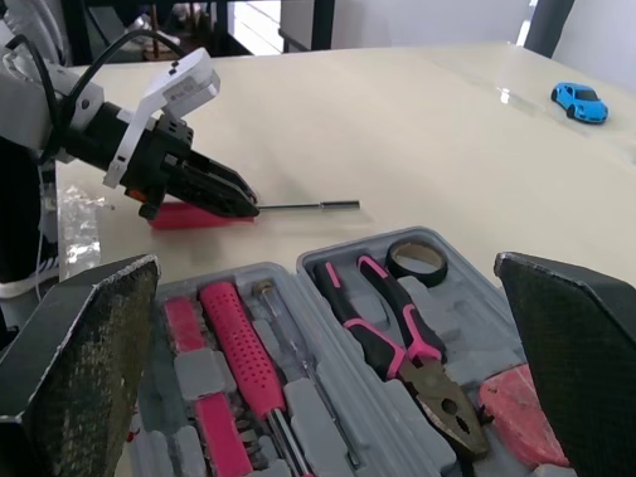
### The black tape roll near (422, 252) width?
4.3 cm

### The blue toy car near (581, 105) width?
7.4 cm

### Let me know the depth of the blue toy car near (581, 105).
62.4 cm

